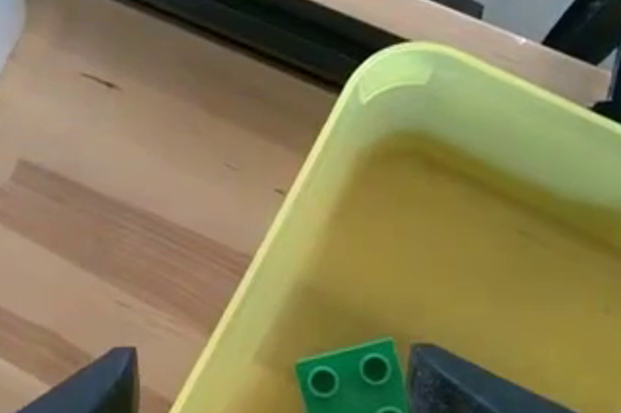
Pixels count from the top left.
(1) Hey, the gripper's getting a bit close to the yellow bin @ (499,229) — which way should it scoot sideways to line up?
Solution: right
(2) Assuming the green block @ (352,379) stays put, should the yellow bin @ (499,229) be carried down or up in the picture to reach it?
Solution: down
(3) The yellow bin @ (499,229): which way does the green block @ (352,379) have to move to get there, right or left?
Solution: right
